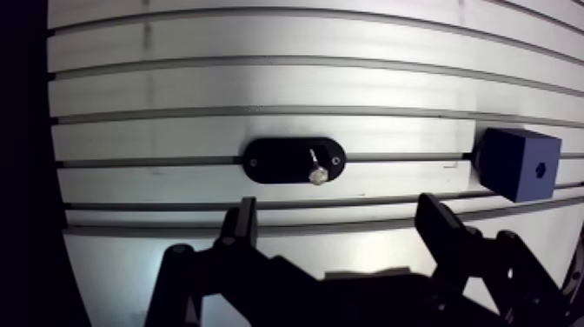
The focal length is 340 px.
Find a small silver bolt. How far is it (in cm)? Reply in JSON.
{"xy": [315, 171], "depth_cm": 29.3}
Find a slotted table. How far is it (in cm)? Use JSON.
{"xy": [260, 86], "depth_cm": 31.9}
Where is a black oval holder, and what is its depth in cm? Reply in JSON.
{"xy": [294, 161], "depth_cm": 32.9}
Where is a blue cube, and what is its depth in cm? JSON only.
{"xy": [513, 163], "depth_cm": 30.5}
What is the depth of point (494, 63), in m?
0.332
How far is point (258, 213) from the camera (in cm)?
35.3
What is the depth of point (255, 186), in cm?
34.3
